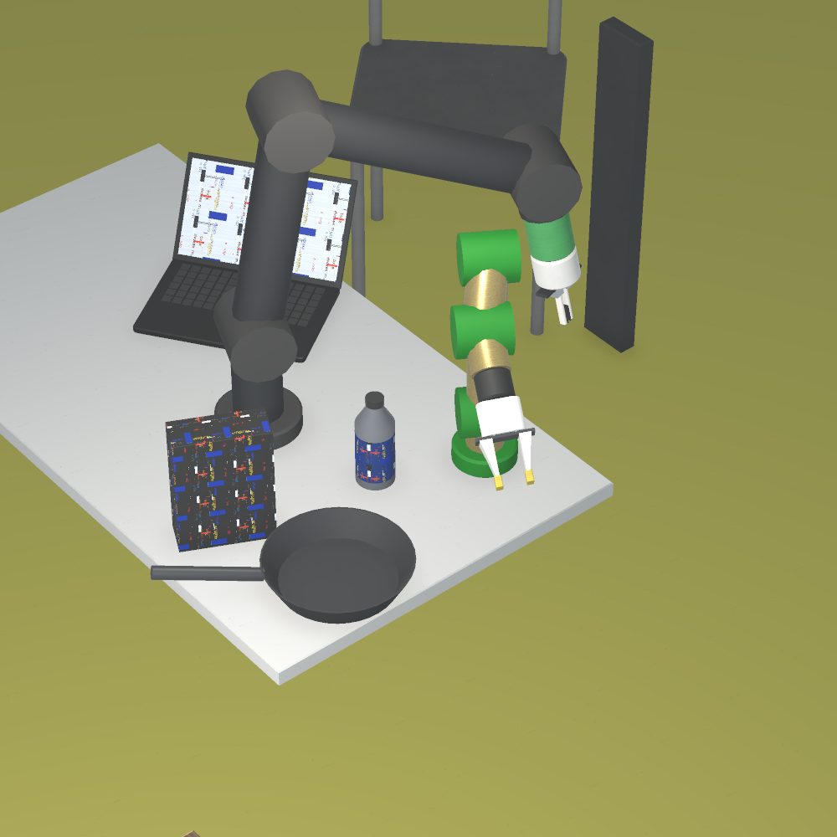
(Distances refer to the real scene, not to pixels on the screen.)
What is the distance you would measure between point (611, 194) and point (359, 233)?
1.757 ft

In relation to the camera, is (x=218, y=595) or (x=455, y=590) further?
(x=455, y=590)

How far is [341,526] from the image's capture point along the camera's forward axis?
442.2cm

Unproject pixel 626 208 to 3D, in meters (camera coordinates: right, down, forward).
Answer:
(0.421, -0.424, 5.723)

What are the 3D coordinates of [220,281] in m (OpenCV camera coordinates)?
(-0.344, -0.238, 4.920)

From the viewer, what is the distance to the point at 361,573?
436.2cm

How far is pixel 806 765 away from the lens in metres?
5.05

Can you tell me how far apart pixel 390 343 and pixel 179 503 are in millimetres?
623

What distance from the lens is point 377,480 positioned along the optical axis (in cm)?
450.4

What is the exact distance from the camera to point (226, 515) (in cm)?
437.7

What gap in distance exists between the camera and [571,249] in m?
4.58

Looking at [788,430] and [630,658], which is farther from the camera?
[788,430]

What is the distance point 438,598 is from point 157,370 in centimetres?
89.5

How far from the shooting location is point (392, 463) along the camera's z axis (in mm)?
4501

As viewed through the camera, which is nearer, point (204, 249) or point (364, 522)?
point (364, 522)

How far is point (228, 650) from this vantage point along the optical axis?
5271 mm

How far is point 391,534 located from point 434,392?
392 mm
